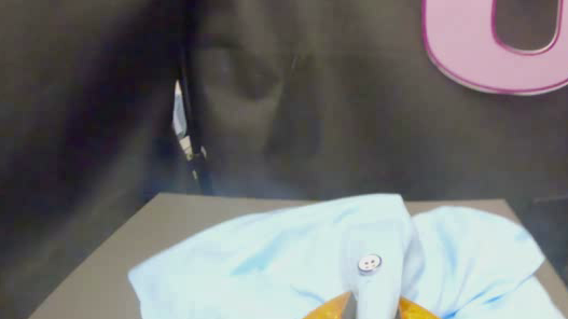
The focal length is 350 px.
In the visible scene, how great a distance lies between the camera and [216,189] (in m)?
0.659

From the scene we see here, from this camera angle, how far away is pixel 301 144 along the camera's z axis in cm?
58.0

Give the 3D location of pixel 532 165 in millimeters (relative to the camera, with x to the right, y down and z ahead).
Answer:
(411, 12, 485)

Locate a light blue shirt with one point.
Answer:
[258, 286]

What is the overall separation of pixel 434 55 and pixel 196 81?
38.4 cm

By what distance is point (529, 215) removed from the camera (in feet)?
1.085

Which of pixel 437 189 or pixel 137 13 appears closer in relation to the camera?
pixel 137 13

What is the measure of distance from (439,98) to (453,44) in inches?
3.88

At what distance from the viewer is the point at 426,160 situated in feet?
1.756

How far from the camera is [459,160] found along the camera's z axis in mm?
520

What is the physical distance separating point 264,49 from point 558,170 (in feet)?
1.812

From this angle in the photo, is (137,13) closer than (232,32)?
Yes

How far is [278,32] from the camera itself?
516 mm

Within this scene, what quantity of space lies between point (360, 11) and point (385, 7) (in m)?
0.038

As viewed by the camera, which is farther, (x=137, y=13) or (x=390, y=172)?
(x=390, y=172)

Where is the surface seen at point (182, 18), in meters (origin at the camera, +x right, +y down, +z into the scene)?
(-0.182, -0.258, 0.529)

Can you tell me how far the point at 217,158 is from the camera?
626 mm

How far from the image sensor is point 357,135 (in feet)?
1.803
